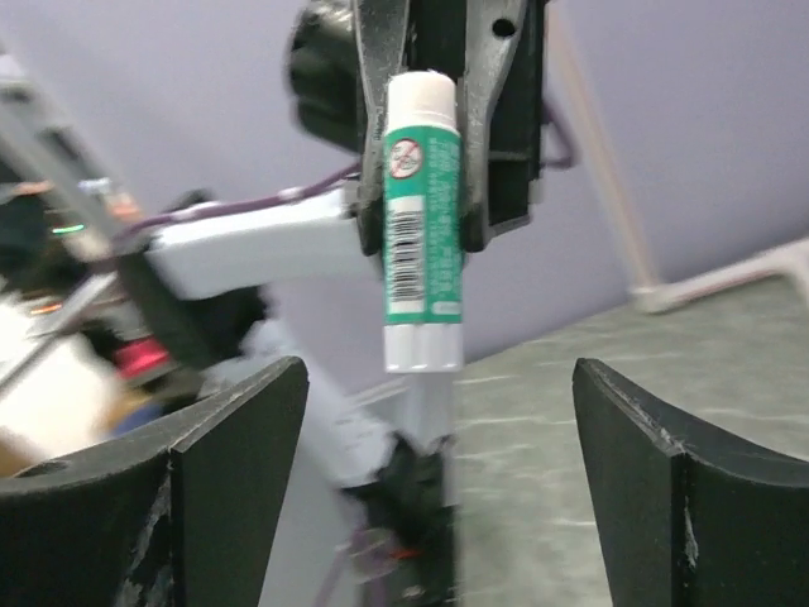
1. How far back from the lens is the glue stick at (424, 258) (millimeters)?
129 mm
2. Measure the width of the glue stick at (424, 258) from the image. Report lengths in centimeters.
1.8 cm
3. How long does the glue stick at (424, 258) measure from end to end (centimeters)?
7.4 cm
